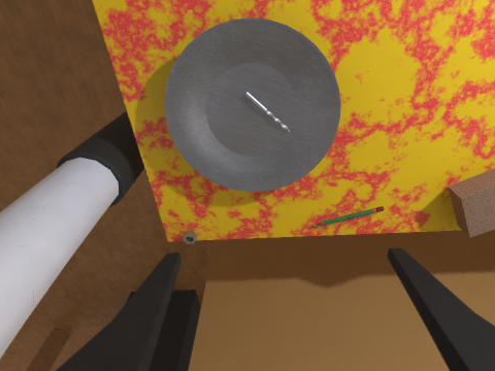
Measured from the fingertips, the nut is 14 inches away.
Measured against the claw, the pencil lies right.
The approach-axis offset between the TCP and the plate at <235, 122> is 10 inches.
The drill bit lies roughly 10 inches from the fingertips.
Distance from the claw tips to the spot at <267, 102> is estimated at 10 inches.
